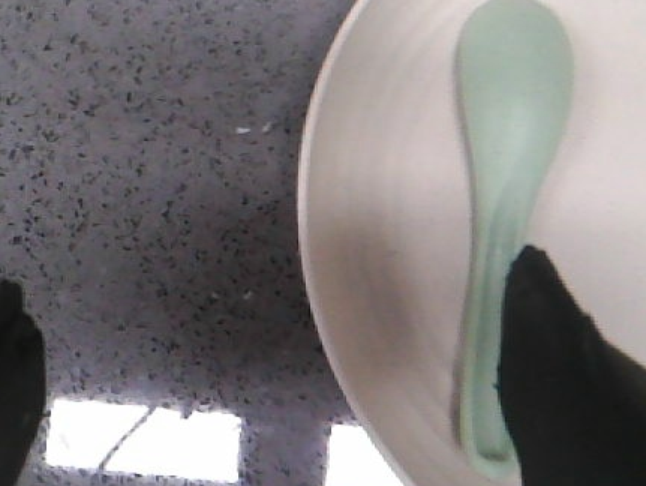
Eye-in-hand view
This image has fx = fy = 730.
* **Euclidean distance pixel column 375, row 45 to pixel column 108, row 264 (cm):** 11
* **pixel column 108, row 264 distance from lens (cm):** 24
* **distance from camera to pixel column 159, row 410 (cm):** 24
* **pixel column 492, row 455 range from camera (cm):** 24
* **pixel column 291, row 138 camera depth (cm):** 24
